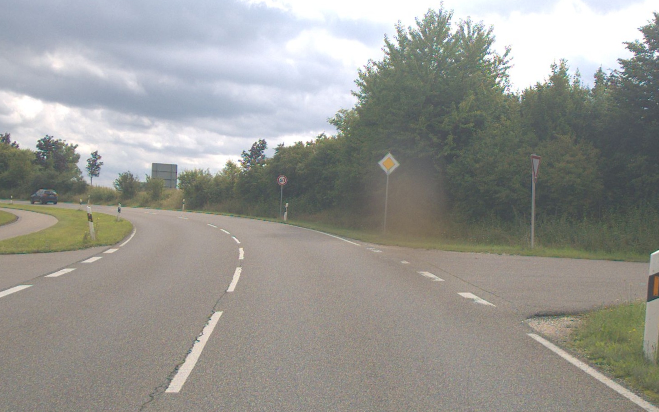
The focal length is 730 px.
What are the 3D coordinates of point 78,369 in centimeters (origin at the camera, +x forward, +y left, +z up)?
(630, 215, -134)

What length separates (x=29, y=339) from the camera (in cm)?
758

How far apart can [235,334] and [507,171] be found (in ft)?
70.4

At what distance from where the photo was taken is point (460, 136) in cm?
3485

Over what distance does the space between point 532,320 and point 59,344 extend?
18.4 ft

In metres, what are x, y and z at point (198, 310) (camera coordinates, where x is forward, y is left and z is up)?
(9.68, 1.73, -1.31)

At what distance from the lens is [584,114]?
1122 inches

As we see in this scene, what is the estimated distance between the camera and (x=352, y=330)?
8205mm

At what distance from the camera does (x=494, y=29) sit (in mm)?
34148

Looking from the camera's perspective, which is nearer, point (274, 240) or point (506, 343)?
point (506, 343)

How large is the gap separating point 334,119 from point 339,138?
15.3 ft

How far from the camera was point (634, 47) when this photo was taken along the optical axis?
27426 mm

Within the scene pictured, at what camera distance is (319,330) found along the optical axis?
824 centimetres

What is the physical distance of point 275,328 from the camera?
8419mm

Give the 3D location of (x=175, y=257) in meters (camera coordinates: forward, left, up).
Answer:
(17.97, 3.77, -1.21)

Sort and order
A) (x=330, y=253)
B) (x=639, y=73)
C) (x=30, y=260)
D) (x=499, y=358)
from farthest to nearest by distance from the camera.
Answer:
(x=639, y=73), (x=330, y=253), (x=30, y=260), (x=499, y=358)

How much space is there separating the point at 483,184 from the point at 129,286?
732 inches

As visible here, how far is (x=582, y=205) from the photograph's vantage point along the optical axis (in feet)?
86.1

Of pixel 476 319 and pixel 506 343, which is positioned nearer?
pixel 506 343

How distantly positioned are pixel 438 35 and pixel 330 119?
1415cm

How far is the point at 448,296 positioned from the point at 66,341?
18.5ft

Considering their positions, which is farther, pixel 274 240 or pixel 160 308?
pixel 274 240

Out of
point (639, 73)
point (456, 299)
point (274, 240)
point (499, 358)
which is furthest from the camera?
point (639, 73)
